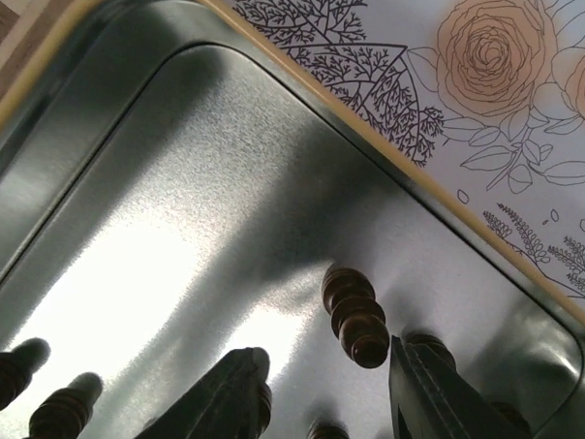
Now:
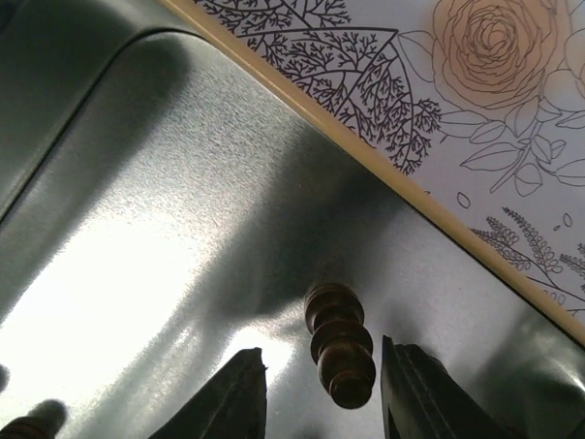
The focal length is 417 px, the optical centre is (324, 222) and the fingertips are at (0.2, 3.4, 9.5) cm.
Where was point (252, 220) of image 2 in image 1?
[277, 211]
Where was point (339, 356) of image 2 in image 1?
[358, 324]
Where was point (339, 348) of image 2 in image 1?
[357, 319]
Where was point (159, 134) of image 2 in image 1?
[197, 134]
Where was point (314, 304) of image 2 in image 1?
[331, 287]
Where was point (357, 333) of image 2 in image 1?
[371, 306]
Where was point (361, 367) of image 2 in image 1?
[378, 332]
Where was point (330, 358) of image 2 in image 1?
[350, 327]
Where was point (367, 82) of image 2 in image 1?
[379, 91]
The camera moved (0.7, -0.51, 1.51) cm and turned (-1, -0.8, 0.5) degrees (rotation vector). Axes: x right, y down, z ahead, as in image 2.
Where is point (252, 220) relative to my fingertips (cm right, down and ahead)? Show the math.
Match in image 1: (277, 211)
Lens distortion: small
Without the rotation = (277, 211) rotated by (1, 0.8, -0.5) degrees = (283, 204)
Parallax in x = 283 - 252 = 31 px
Pixels from centre = 283 - 324 = -41 px
Depth = (focal length × move right - pixels from centre × move ahead) / parallax = (417 × 0.7 - (-41) × 1.51) / 31 = (291.9 - (-61.91)) / 31 = 353.81 / 31 = 11.4 cm
Right of the camera = (x - centre x) × depth / focal length = (252 - 324) × 11.4 / 417 = -2.0 cm
Down from the camera = (y - centre y) × depth / focal length = (220 - 222) × 11.4 / 417 = -0.1 cm
Offset = (right, down, depth) - fingertips = (-2.0, -0.1, 11.4) - (0.2, 3.4, 9.5) = (-2.2, -3.5, 1.9) cm
If I closed now, would that point be between the fingertips? no
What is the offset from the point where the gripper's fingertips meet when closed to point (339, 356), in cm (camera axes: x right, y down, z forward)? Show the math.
Match in image 1: (358, 324)
Lens distortion: small
Without the rotation = (358, 324) rotated by (1, 0.8, -0.5) degrees = (365, 316)
Parallax in y = 316 - 356 = -40 px
Pixels from centre = 316 - 222 = 94 px
Depth = (focal length × move down - pixels from centre × move ahead) / parallax = (417 × (-0.51) - 94 × 1.51) / (-40) = (-212.67 - 141.94) / (-40) = -354.61 / (-40) = 8.9 cm
Right of the camera = (x - centre x) × depth / focal length = (339 - 324) × 8.9 / 417 = 0.3 cm
Down from the camera = (y - centre y) × depth / focal length = (356 - 222) × 8.9 / 417 = 2.9 cm
Offset = (right, down, depth) - fingertips = (0.3, 2.9, 8.9) - (0.2, 3.4, 9.5) = (0.1, -0.5, -0.6) cm
If I closed now, would that point be between the fingertips? yes
